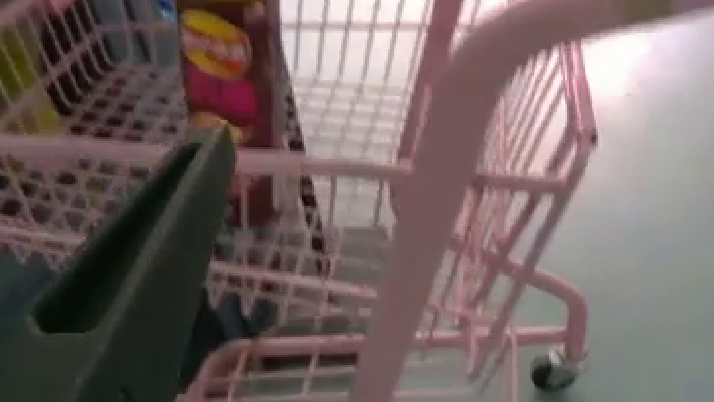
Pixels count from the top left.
The point at [340, 365] appears at a camera distance of 40.4 inches.
Between the point at [116, 250] and the point at [106, 14], the one closer to the camera is the point at [116, 250].
The point at [675, 375] sits 40.6 inches from the camera.
Seen from the camera, of the point at [240, 395] and the point at [389, 365] the further one is the point at [240, 395].
